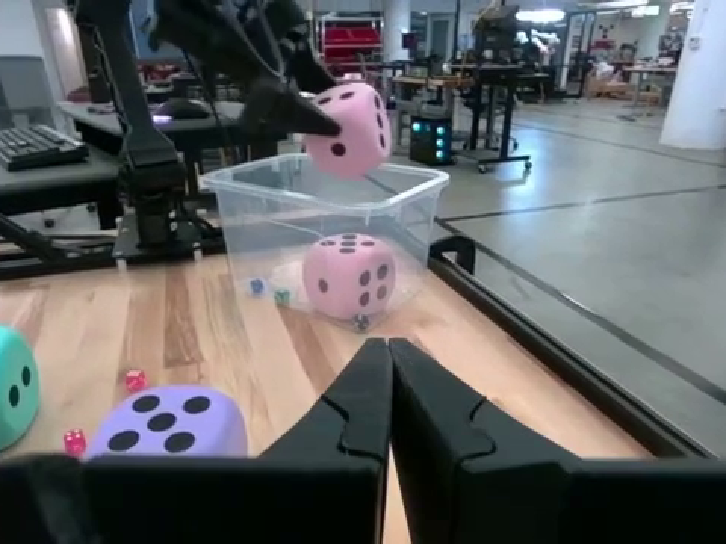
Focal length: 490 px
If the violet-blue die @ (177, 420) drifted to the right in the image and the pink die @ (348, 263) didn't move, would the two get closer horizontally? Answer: Yes.
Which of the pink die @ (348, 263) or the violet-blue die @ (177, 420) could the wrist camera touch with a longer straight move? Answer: The pink die.
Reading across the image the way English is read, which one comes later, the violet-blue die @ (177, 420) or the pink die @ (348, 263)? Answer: The pink die.
